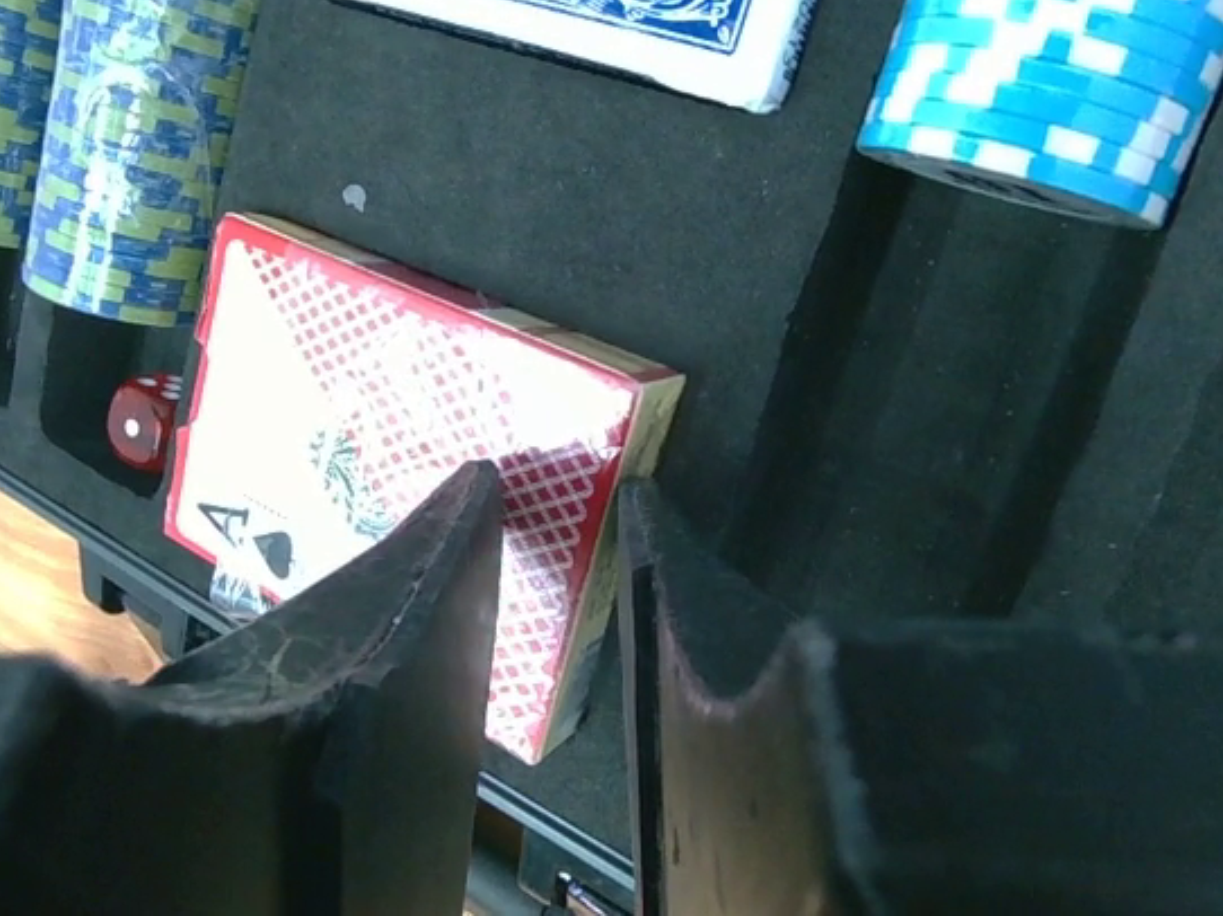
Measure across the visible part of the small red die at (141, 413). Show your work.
True size ≈ 2.0 cm
Edge pixels: (133, 466), (148, 375)
Size in pixels = √((148 - 133)² + (466 - 375)²) = 92 px
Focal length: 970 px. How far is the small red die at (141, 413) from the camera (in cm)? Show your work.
Distance = focal length × true size / size in pixels = 970 × 2.0 / 92 = 21.1 cm
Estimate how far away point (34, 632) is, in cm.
30.5
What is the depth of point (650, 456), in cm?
15.0
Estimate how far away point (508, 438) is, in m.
0.15
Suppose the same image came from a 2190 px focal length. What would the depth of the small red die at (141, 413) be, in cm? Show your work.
Distance = focal length × true size / size in pixels = 2190 × 2.0 / 92 = 47.6 cm
